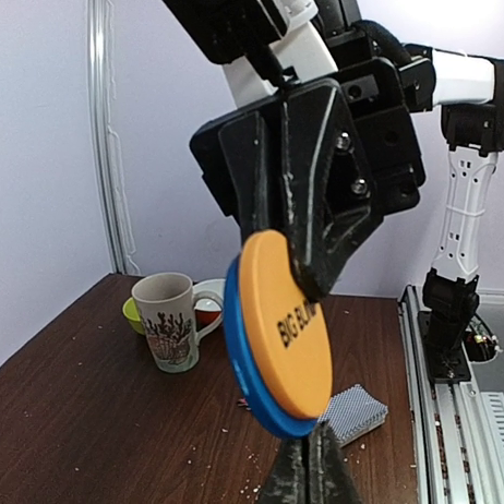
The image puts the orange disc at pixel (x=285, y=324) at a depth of 7.9 cm.
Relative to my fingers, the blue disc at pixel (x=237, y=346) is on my left.
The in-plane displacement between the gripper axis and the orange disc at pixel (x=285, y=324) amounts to 0.6 cm to the left and 3.9 cm up.
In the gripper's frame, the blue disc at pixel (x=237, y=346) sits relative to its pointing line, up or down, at 4.2 cm up.
